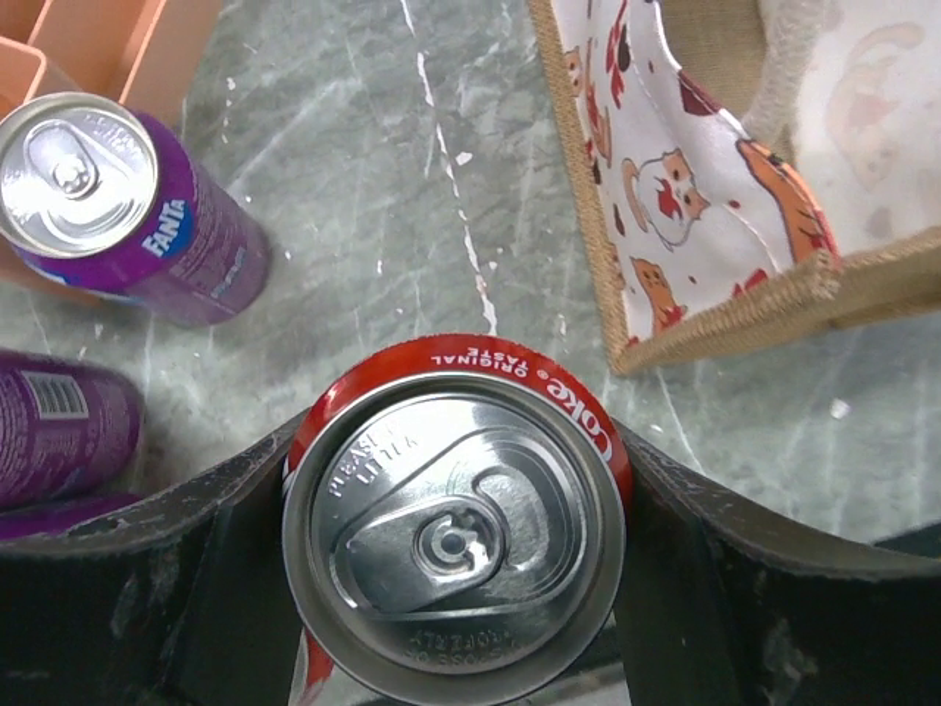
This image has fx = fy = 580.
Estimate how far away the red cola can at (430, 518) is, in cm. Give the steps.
Physical size ≈ 4.9 cm
Edges: (285, 512), (625, 527)
Apparent size = √((625 - 285)² + (527 - 512)²) = 340 px
Distance from the camera = focal length × physical size / apparent size = 580 × 4.9 / 340 = 8.4 cm
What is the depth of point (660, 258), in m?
0.233
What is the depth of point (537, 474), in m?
0.092
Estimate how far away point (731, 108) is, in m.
0.321
